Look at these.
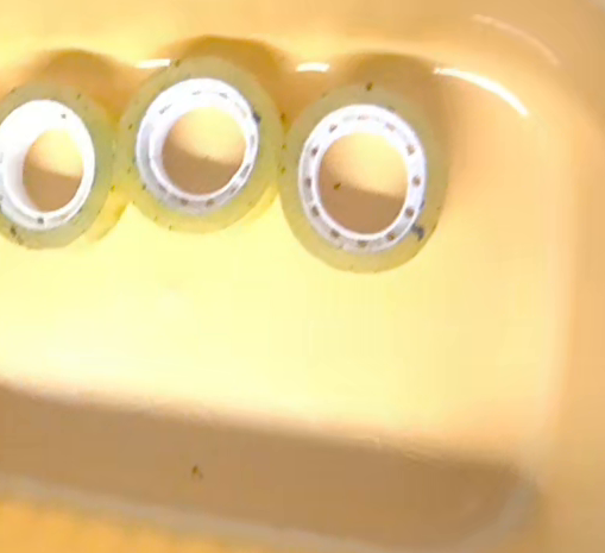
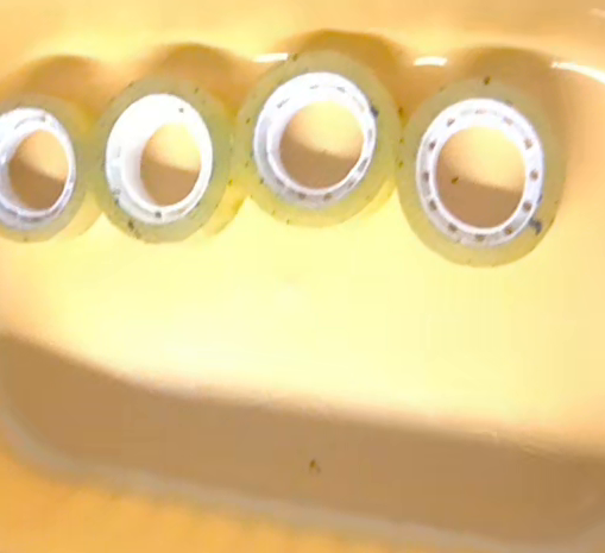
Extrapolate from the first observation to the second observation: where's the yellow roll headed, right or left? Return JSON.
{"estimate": "right"}

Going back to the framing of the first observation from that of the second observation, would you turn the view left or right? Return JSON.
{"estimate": "right"}

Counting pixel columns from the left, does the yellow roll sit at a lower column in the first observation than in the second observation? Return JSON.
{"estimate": "yes"}

